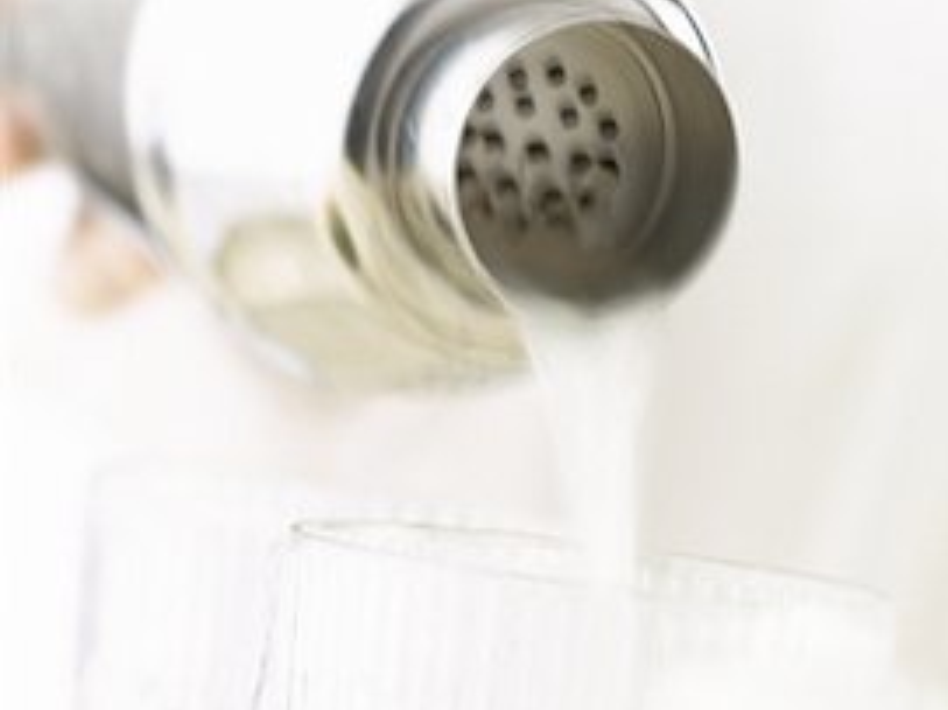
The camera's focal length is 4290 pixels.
(1) At what distance from the camera does the shaker strainer cap at pixel (564, 152) appear, in cm?
Solution: Approximately 62.5 centimeters.
